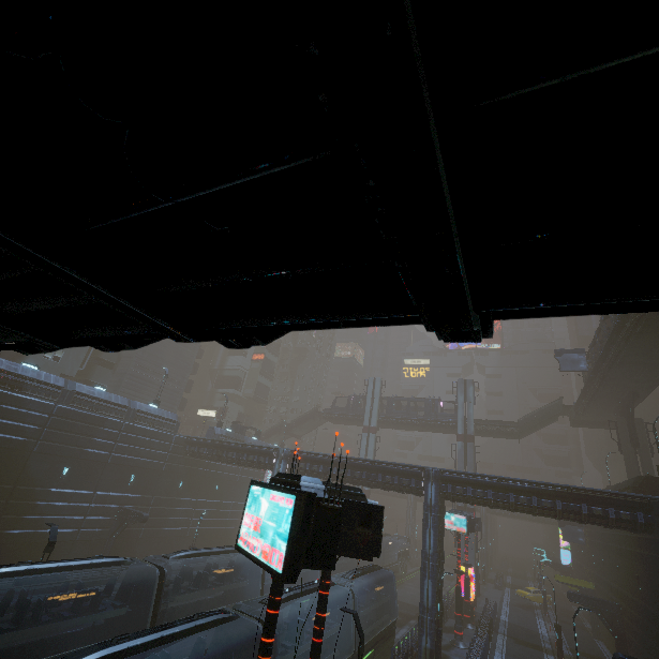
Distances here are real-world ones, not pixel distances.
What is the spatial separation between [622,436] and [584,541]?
13.2 meters

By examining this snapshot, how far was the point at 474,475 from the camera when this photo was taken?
2573 centimetres

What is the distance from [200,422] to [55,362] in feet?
125

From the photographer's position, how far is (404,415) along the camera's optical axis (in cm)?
5361

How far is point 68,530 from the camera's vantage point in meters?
27.6

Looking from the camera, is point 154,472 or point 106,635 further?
point 154,472

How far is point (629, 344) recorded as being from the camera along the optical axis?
26.5m

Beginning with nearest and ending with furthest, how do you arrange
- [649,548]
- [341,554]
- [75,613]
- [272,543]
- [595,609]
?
[272,543], [341,554], [75,613], [649,548], [595,609]

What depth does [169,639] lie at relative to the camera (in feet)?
32.0

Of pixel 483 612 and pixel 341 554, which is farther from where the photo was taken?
pixel 483 612

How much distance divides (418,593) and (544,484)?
33261mm

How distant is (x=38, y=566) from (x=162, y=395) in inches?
1484

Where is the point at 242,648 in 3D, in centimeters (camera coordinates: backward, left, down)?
(-1224, 309, 1135)

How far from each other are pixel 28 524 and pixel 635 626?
44477mm

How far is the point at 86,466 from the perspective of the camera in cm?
2918

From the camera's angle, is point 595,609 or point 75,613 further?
point 595,609

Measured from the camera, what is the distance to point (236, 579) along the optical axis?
891 inches

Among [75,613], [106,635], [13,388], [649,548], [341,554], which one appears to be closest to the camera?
[341,554]

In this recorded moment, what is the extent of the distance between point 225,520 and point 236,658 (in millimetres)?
34075

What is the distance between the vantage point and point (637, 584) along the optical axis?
24438mm

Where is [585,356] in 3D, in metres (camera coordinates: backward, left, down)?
(-35.81, -26.72, 2.86)

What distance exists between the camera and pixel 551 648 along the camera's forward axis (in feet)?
100

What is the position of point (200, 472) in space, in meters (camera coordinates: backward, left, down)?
(-39.58, 14.83, 16.47)
